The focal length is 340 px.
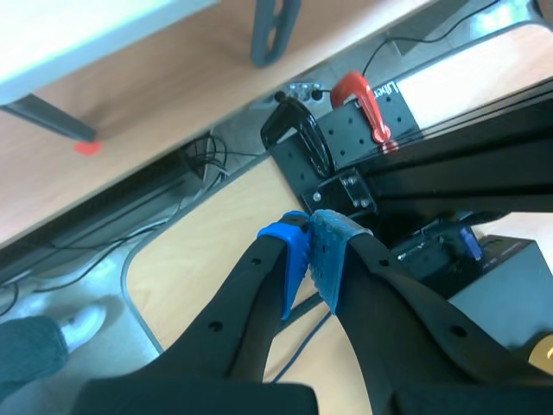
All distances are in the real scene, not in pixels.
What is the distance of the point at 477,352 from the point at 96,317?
46.24 inches

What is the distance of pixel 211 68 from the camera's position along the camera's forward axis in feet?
1.387

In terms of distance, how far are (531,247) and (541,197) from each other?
0.274 m

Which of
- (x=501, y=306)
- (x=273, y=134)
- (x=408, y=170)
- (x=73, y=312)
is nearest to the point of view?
(x=408, y=170)

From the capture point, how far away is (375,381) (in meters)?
0.086

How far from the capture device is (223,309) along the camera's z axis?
0.074 meters

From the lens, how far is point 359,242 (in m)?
0.103

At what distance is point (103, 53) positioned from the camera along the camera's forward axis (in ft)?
0.726

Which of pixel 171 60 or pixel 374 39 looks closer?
pixel 171 60

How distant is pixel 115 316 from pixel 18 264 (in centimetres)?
60.7

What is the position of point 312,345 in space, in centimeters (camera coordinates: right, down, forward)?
(4.3, 17.0, 44.2)

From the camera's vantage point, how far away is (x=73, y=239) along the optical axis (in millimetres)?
574

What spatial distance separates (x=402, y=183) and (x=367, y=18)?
275 millimetres

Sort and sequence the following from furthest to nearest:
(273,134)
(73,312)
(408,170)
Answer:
(73,312), (273,134), (408,170)

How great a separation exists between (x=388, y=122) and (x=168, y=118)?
279mm

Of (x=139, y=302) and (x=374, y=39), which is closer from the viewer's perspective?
(x=139, y=302)

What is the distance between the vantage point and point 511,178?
0.191 m

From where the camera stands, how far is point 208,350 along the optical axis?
2.48 inches

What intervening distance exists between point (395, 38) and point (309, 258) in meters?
1.230

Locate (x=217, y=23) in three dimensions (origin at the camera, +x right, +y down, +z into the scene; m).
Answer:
(-0.078, -0.239, 0.421)

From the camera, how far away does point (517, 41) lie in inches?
18.49

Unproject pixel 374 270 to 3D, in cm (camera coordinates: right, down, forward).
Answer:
(2.5, 1.4, 8.9)

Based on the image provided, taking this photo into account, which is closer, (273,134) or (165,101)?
(165,101)
